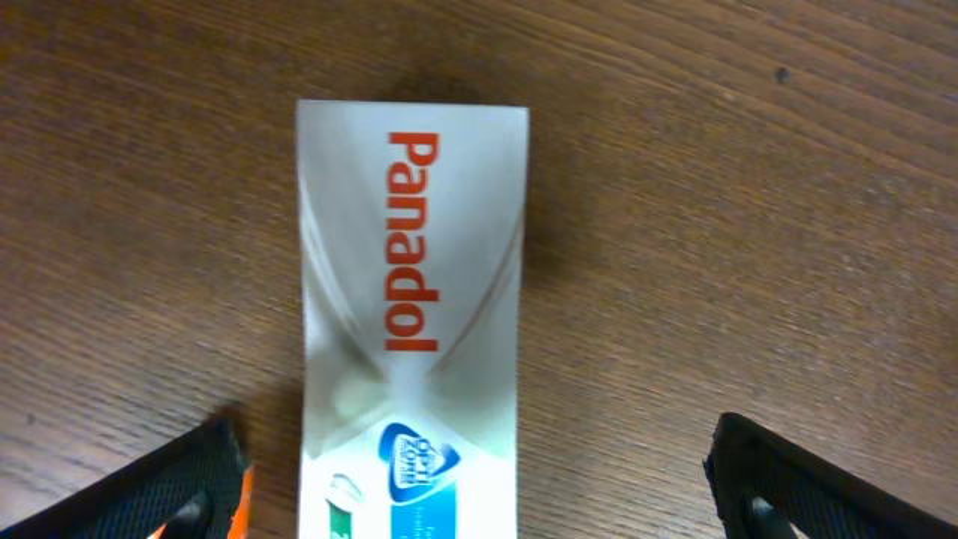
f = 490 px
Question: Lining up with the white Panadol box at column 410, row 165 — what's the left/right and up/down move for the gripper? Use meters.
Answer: Jog 0.014 metres left and 0.046 metres up.

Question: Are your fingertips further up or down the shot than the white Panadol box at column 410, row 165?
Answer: The fingertips are further down in the shot.

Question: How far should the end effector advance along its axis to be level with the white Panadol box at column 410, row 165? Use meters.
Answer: Looks like 0.034 metres.

